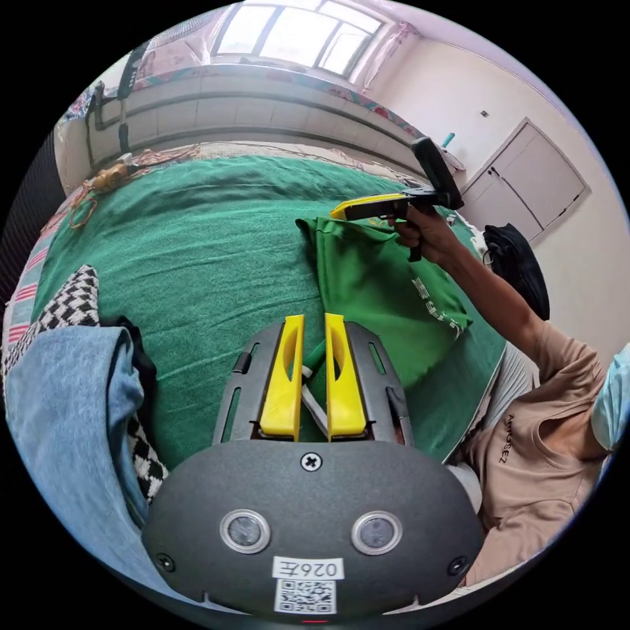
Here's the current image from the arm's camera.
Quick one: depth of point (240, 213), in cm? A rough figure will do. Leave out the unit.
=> 29
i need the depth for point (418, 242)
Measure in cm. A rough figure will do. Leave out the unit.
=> 26
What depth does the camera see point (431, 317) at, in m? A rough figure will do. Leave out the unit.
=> 0.31
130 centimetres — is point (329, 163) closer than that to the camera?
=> Yes.
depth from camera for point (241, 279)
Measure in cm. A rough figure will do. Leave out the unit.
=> 23
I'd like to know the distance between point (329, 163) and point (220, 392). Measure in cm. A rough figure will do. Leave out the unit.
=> 73
